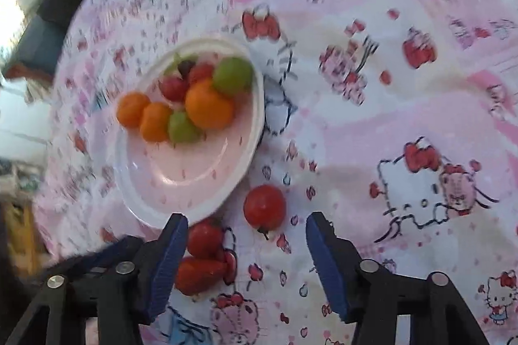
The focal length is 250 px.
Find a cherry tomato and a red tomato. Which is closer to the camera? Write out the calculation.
Cherry tomato: at (265, 207), depth ~ 16.3 cm
Red tomato: at (206, 235), depth ~ 18.8 cm
Compare the depths: 16.3 < 18.8
Answer: cherry tomato
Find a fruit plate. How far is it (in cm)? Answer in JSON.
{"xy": [160, 179], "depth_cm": 26.1}
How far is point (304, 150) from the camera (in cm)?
17.3
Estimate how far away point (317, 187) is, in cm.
16.3
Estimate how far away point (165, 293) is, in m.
0.08
